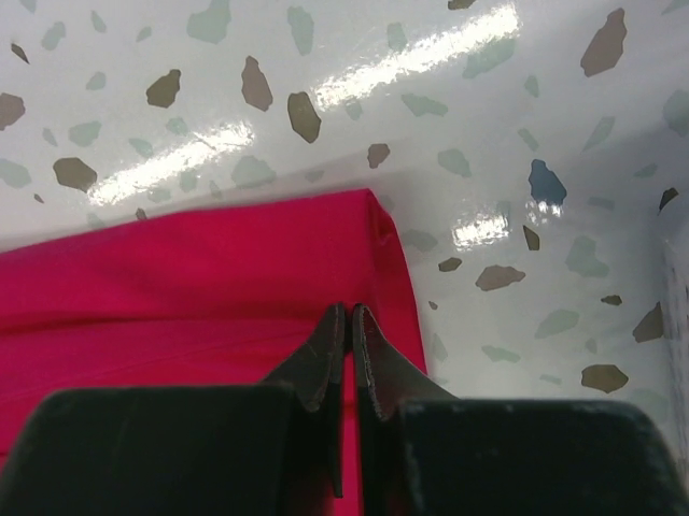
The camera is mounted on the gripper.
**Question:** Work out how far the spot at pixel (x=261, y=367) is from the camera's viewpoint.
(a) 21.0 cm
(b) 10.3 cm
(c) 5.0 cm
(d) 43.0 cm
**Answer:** (a)

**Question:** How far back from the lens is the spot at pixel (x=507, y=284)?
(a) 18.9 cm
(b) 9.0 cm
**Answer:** (a)

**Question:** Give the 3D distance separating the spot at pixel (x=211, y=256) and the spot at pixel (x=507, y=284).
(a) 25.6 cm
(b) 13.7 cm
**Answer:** (b)

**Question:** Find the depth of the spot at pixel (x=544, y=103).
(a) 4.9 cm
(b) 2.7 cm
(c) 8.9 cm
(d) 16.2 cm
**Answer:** (d)

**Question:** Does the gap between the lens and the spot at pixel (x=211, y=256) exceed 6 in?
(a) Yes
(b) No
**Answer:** (a)

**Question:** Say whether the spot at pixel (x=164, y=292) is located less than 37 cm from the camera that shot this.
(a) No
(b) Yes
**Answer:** (b)

